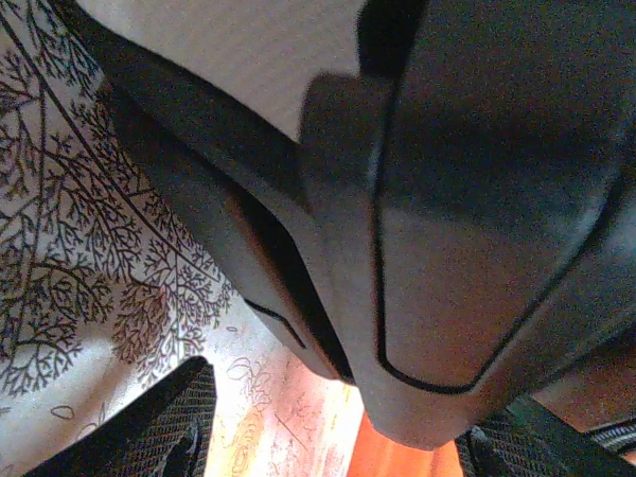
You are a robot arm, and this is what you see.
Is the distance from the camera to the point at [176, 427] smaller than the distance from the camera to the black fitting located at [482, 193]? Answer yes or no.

No.

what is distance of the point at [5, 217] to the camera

It's roughly 62mm from the lens.

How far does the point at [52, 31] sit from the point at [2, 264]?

About 36mm.

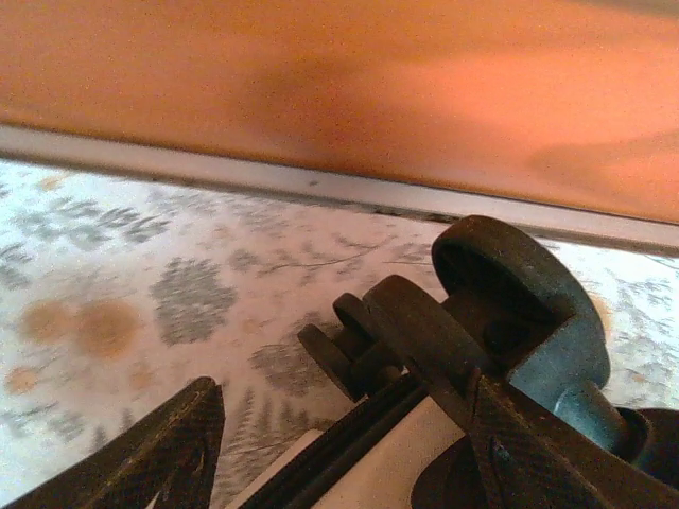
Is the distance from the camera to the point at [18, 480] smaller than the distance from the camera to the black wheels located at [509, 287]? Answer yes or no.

No.

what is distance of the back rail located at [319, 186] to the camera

It's roughly 329mm from the lens.

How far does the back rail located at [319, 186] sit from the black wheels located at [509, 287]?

About 242mm.

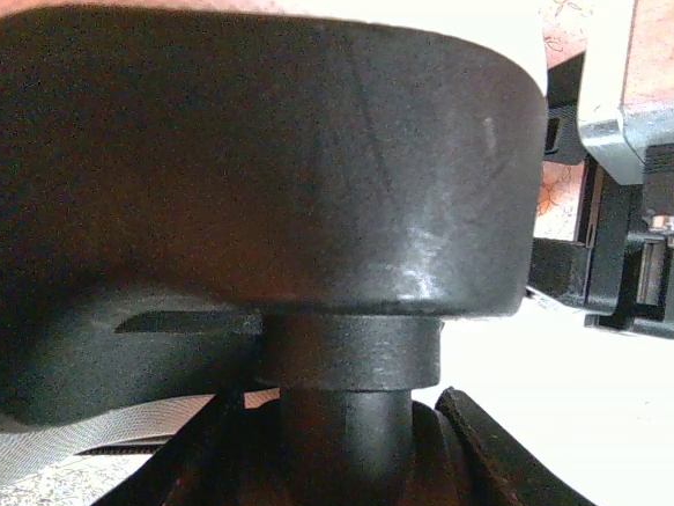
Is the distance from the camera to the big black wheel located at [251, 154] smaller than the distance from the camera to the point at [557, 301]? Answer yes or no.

Yes.

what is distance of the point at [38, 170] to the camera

It's roughly 51mm from the lens.

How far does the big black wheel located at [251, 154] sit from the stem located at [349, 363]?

About 30mm.

